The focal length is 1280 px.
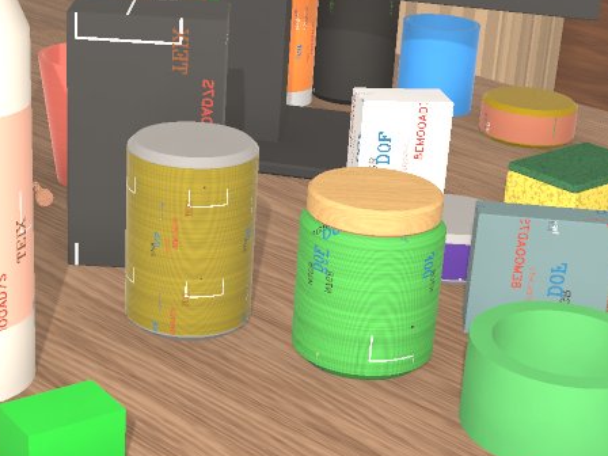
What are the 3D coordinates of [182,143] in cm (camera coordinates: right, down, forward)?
(-6.7, -4.7, 71.1)

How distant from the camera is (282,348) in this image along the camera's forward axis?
72.9cm

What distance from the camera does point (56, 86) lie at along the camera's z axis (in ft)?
3.00

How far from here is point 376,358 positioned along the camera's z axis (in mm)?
688

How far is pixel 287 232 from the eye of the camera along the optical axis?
89.5 centimetres

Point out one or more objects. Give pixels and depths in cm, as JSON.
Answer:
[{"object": "box", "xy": [539, 257], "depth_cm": 74.1}, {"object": "mug", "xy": [440, 56], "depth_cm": 117.1}]

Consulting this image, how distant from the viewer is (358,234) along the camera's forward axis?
667mm

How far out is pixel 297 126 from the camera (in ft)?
3.60

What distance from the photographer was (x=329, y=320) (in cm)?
68.6

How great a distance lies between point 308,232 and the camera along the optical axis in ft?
2.24

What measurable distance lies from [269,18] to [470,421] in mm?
469

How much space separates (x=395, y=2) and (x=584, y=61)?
4.369ft

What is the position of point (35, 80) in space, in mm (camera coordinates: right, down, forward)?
(-254, -139, 1216)

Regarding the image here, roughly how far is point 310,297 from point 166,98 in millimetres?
169
